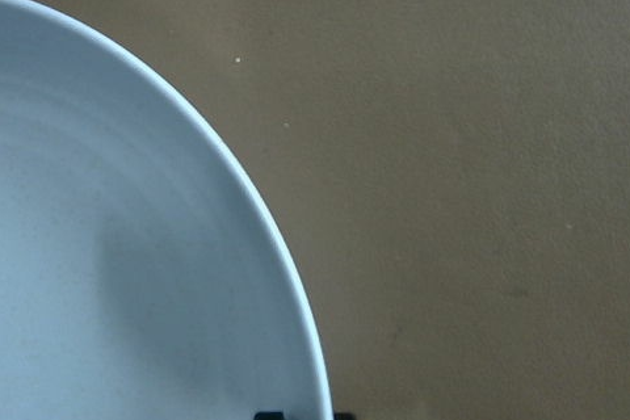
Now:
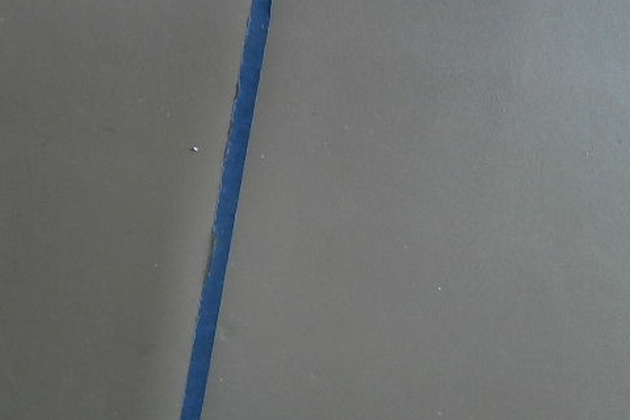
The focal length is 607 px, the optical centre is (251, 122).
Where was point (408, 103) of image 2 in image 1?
out of view
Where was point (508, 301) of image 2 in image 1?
out of view
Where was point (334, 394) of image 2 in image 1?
out of view
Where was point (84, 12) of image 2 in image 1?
[436, 85]
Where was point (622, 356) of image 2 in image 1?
out of view
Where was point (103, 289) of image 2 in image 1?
out of view
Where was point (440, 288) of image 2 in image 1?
out of view
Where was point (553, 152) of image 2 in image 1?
out of view
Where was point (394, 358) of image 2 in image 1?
out of view
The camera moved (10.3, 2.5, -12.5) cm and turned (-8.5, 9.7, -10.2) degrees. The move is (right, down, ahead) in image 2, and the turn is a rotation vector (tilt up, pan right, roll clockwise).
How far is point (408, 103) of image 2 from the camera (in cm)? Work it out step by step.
Same point in image 1: out of view, so can't triangulate
Depth by eye: about 28.9 cm
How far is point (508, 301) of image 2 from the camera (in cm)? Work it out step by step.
Same point in image 1: out of view, so can't triangulate
Depth by eye: about 29.8 cm
